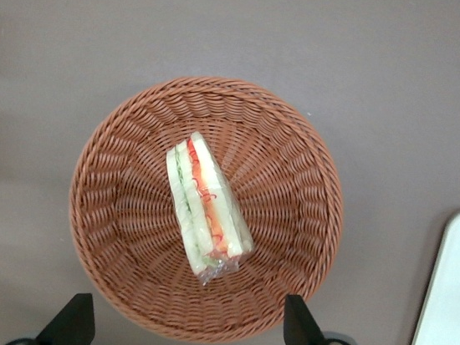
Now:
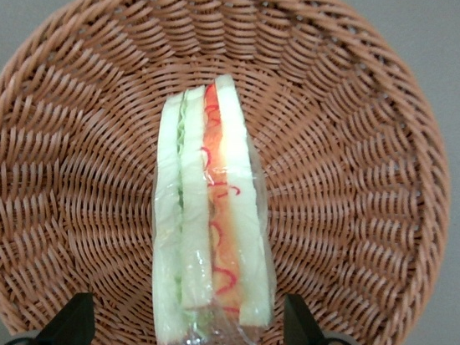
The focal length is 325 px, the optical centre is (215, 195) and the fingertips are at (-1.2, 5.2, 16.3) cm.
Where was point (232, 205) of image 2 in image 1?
[213, 204]
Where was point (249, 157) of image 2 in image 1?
[217, 177]
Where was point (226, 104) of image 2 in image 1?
[200, 149]
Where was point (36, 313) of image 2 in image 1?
[112, 278]
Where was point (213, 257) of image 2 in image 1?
[210, 231]
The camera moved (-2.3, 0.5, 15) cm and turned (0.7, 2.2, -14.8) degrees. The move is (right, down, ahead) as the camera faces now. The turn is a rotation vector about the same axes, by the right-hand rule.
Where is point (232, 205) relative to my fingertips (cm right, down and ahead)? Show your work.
Match in image 1: (213, 204)
Lens distortion: small
With the camera's turn undone = (213, 204) rotated by (-0.7, -2.2, 14.8) degrees = (198, 206)
Shift in x = 198 - 232 = -34 px
Pixels from centre = 198 - 215 = -17 px
Depth = (focal length × move right - pixels from centre × move ahead) / shift = (325 × (-2.3) - (-17) × 15) / (-34) = (-747.5 - (-255)) / (-34) = -492.5 / (-34) = 14.5 cm
Right of the camera = (x - centre x) × depth / focal length = (232 - 215) × 14.5 / 325 = 0.8 cm
Down from the camera = (y - centre y) × depth / focal length = (205 - 195) × 14.5 / 325 = 0.4 cm
Offset = (right, down, depth) - fingertips = (0.8, 0.4, 14.5) - (-1.2, 5.2, 16.3) = (2.0, -4.8, -1.8) cm
Would closing now pinch that exact spot? no
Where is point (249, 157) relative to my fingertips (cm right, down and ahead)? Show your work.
Match in image 1: (217, 177)
Lens distortion: small
With the camera's turn undone = (217, 177) rotated by (-0.7, -2.2, 14.8) degrees = (209, 180)
Shift in x = 209 - 249 = -40 px
Pixels from centre = 209 - 215 = -6 px
Depth = (focal length × move right - pixels from centre × move ahead) / shift = (325 × (-2.3) - (-6) × 15) / (-40) = (-747.5 - (-90)) / (-40) = -657.5 / (-40) = 16.4 cm
Right of the camera = (x - centre x) × depth / focal length = (249 - 215) × 16.4 / 325 = 1.7 cm
Down from the camera = (y - centre y) × depth / focal length = (157 - 195) × 16.4 / 325 = -1.9 cm
Offset = (right, down, depth) - fingertips = (1.7, -1.9, 16.4) - (-1.2, 5.2, 16.3) = (2.9, -7.1, 0.1) cm
Would closing now pinch that exact spot? no
